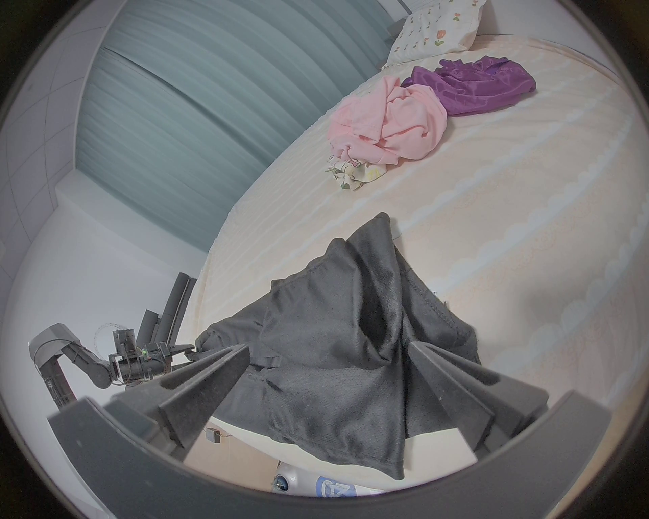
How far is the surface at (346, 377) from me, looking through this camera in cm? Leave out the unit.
13.2

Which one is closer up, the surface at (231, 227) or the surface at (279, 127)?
surface at (231, 227)

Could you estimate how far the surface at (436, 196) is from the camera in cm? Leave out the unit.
16.6

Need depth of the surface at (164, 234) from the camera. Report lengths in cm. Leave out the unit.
188.0

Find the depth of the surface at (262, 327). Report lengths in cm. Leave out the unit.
23.1

